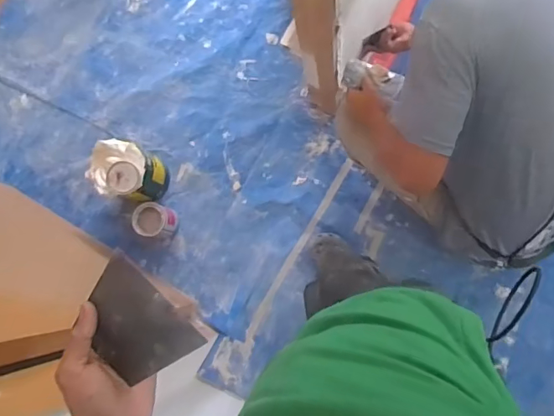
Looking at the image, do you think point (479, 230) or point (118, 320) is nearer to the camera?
point (118, 320)

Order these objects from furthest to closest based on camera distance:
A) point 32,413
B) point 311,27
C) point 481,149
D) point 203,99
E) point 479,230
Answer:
point 203,99 > point 311,27 > point 479,230 > point 481,149 > point 32,413

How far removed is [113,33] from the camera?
180.5 cm

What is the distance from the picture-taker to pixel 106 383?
0.427 meters

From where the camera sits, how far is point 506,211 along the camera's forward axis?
879mm

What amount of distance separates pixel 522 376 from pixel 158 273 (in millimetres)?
1216

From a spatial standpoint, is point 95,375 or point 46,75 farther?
point 46,75

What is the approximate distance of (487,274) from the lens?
1456 millimetres

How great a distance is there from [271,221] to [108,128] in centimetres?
68.1

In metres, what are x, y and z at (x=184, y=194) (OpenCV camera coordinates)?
(-0.317, -0.048, 1.657)

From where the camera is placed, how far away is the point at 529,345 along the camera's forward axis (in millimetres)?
1435

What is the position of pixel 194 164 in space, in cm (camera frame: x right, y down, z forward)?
(-28.5, -15.0, 166.9)

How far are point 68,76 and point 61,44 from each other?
0.133 m

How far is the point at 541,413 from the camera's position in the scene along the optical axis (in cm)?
141.4

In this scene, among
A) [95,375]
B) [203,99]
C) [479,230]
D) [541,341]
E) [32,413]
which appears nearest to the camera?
[95,375]

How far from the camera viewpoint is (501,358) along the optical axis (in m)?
1.431

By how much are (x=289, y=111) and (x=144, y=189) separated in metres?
0.578

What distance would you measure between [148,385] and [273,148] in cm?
123.5

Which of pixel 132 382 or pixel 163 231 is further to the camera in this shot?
pixel 163 231

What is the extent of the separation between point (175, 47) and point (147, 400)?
1516 millimetres

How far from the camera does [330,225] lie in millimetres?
1553

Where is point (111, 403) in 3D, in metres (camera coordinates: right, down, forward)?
(-0.144, 0.170, 0.422)

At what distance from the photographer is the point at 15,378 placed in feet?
2.264
